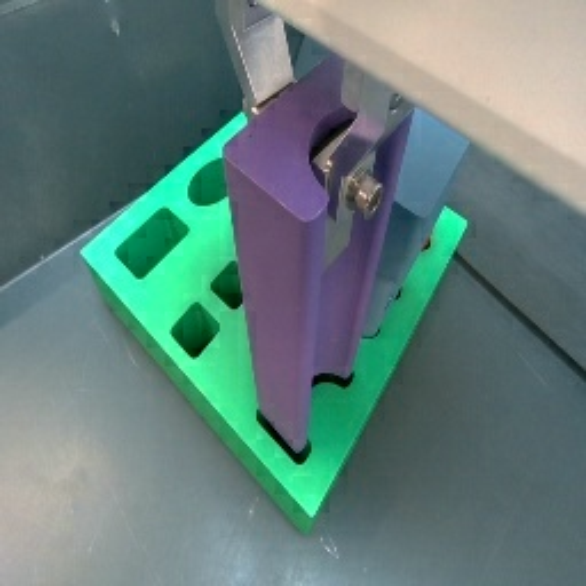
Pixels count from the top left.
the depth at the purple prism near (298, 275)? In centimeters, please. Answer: 12.6 cm
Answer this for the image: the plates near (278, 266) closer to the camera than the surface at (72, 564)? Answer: yes
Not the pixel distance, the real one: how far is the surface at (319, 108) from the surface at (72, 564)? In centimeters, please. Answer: 25.7 cm
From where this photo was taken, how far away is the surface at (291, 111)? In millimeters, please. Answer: 125 mm
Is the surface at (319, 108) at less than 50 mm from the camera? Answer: no
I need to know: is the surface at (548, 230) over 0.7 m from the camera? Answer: no
